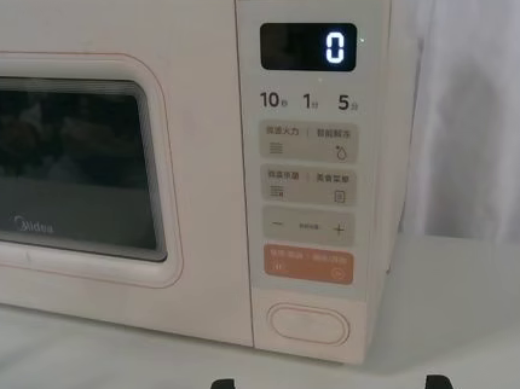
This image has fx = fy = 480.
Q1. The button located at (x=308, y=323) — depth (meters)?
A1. 0.324

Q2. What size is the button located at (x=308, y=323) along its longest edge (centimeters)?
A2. 5.7

